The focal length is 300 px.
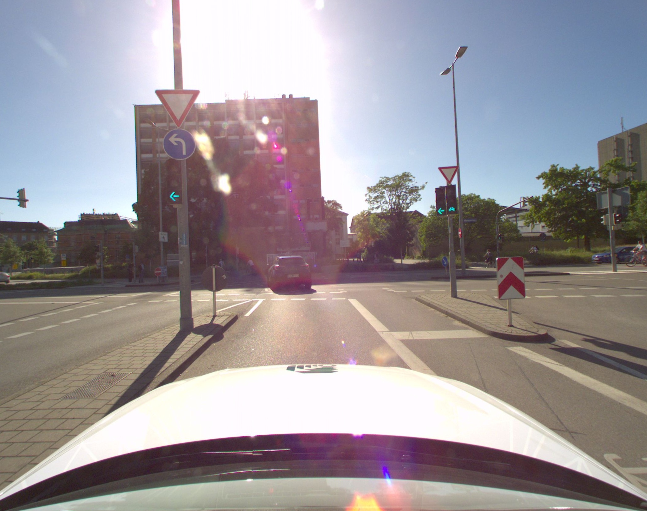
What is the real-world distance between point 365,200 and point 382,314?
55.1m

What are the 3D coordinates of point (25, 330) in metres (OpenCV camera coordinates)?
(-7.00, 1.74, 6.82)

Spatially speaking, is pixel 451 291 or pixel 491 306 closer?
pixel 491 306

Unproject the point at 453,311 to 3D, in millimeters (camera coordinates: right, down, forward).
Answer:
(2900, 1242, 7095)

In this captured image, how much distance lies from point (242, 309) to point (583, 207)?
145 feet

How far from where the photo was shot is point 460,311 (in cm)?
704

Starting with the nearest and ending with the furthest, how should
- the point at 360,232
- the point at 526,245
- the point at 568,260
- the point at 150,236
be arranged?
the point at 568,260 < the point at 150,236 < the point at 526,245 < the point at 360,232

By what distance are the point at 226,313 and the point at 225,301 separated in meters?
3.27

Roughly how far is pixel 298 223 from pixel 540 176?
45352 millimetres

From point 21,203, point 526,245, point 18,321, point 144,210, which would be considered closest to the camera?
point 18,321

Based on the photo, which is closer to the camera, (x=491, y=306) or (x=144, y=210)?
(x=491, y=306)

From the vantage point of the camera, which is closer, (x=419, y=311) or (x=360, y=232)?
(x=419, y=311)

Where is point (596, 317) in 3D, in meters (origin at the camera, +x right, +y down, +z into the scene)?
(5.71, 1.28, 6.77)

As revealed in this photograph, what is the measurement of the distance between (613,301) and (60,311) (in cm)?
1608

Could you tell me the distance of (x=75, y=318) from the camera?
8.13 metres

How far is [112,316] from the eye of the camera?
8195mm

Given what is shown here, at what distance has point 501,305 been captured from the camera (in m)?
7.69

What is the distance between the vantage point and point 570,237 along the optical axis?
4190 cm

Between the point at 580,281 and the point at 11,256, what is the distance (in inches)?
2949

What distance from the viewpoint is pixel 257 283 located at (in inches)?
753

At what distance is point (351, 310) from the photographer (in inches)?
313

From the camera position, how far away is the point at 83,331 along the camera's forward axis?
6465 millimetres

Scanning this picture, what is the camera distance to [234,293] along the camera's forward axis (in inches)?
499
